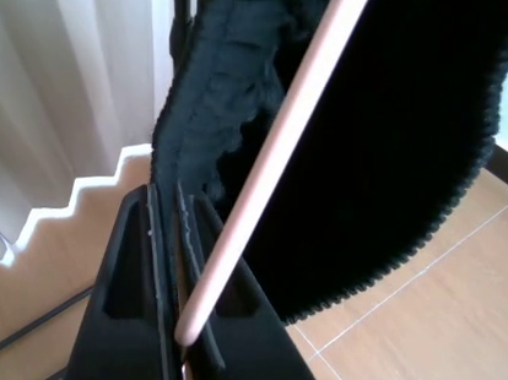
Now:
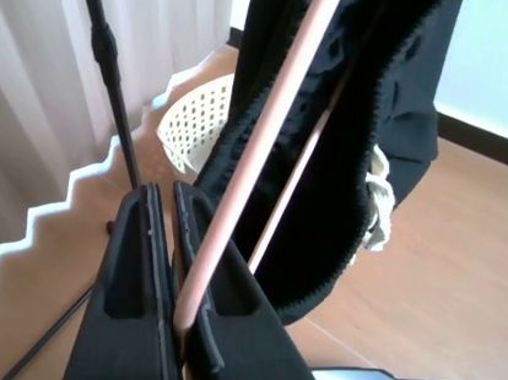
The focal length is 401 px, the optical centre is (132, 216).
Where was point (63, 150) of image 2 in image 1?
[122, 128]
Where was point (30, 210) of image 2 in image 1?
[76, 179]
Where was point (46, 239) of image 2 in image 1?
[87, 212]
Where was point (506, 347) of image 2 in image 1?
out of view
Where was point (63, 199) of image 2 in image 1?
[111, 174]
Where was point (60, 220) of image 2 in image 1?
[104, 194]
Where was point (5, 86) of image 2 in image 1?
[78, 54]
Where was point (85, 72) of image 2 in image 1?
[162, 55]
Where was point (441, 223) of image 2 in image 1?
out of view
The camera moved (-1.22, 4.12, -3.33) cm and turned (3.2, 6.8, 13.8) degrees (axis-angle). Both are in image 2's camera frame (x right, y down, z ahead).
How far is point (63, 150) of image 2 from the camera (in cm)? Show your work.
Match in image 1: (122, 128)
Lens distortion: small
Corrected for the turn = (122, 128) rotated by (-3.2, -6.8, -13.8) degrees = (57, 161)
Disparity in y = 161 - 150 = 11 px
Pixels from centre = 161 - 216 = -55 px
Depth = (focal length * move down - pixels from centre * move ahead) / disparity = (401 * 4.12 - (-55) * (-3.33)) / 11 = (1652.12 - 183.15) / 11 = 1468.97 / 11 = 133.5 cm
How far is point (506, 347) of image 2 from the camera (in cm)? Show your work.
Match in image 1: out of view, so can't triangulate
Depth by eye: about 100.0 cm
